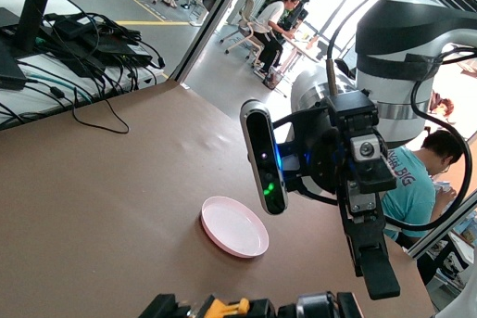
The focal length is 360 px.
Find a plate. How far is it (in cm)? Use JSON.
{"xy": [235, 229], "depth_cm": 85.7}
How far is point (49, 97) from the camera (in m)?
0.81
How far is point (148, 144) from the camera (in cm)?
91.6
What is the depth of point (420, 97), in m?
0.42
